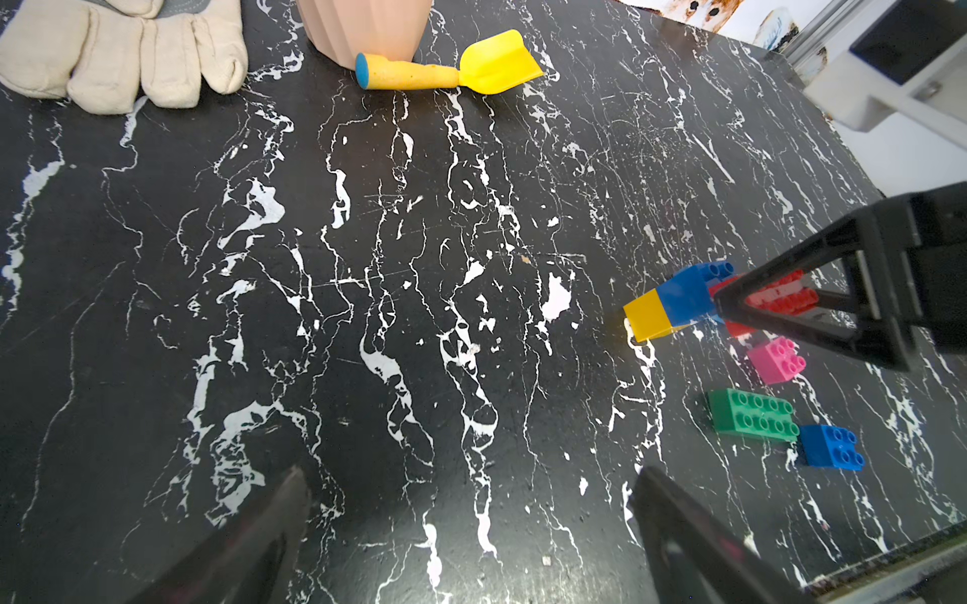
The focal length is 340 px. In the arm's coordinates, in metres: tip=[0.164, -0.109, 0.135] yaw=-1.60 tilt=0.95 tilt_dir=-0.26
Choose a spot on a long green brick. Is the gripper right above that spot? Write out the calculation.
Long green brick: at (754, 412)
Where the gripper would land: (409, 476)
Gap right in the image: about 0.274 m
Gap up in the image: about 0.041 m
Image right, in the arm's axes = (cos(yaw), sin(yaw)) = (cos(-1.60), sin(-1.60)) = (-0.029, -1.000)
Image up, in the arm's axes = (-sin(yaw), cos(yaw)) = (1.000, -0.029)
Move = gap right * image right + gap up * image up = 0.274 * (-0.029, -1.000) + 0.041 * (1.000, -0.029) = (0.033, -0.275) m
Goal = tip + move = (0.164, -0.109) + (0.033, -0.275) = (0.197, -0.384) m
Length of the move = sqrt(0.033^2 + (-0.275)^2) = 0.277 m
Lined up (within 0.02 m)? 0.277 >= 0.02, so no
